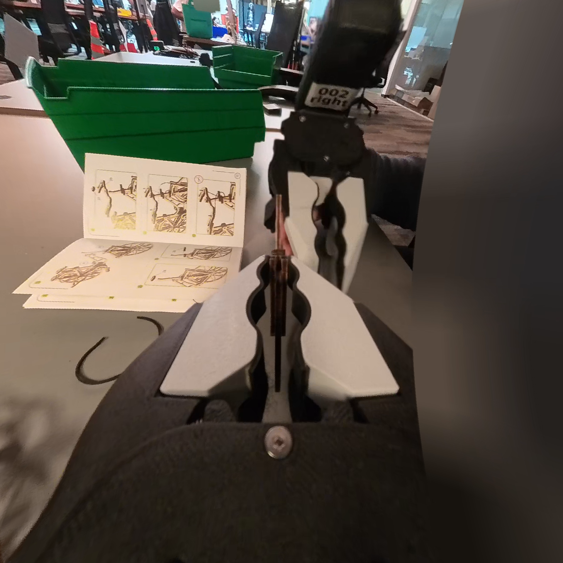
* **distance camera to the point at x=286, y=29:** 1.64 m.
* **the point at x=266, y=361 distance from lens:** 0.18 m.
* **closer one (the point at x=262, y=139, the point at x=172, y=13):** The point at x=262, y=139.
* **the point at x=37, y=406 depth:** 0.14 m.
